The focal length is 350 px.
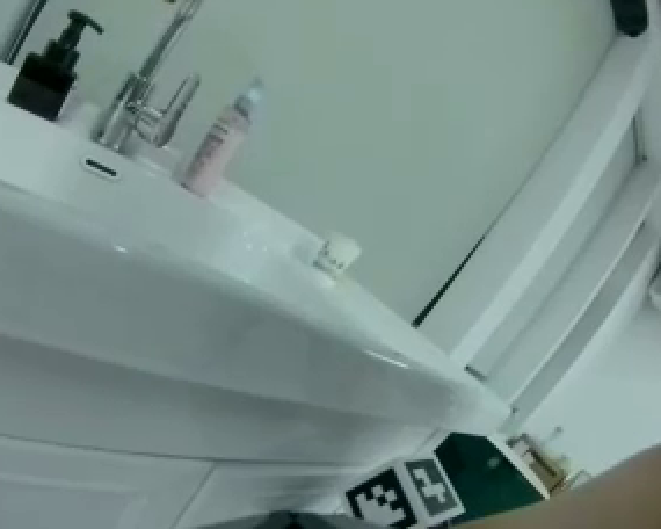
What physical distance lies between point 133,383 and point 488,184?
1.433 meters

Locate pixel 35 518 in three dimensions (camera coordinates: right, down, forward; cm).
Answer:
(-21.1, 17.1, 15.5)

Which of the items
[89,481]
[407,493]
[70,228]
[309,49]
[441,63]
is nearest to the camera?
[70,228]

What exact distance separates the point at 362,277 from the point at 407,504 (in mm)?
987

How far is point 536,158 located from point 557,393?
225.3cm

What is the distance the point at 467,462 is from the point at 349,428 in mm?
792

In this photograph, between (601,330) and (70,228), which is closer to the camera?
(70,228)

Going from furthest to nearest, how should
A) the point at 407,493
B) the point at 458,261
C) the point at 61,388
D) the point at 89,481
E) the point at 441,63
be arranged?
1. the point at 458,261
2. the point at 441,63
3. the point at 407,493
4. the point at 89,481
5. the point at 61,388

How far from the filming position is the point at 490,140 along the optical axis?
1.243 m

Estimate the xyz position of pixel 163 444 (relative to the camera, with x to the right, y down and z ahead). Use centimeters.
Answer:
(-11.0, 11.5, 19.3)

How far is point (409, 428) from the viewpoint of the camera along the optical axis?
0.365 meters

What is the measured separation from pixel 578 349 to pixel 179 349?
3.262 metres

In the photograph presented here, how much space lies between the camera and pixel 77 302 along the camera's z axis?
0.105m

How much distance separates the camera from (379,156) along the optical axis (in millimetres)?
1023

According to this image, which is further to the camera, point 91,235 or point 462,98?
point 462,98

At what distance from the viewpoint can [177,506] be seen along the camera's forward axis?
0.226 m

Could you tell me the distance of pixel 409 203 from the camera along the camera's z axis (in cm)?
116.6

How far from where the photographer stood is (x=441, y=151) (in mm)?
1143

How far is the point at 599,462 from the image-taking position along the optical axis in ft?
9.243

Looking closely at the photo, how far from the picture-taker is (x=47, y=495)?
15.5cm

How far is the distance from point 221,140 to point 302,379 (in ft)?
1.382

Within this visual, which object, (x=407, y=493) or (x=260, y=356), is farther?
(x=407, y=493)

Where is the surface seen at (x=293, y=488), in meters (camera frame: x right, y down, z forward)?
(-0.035, 0.224, 0.304)
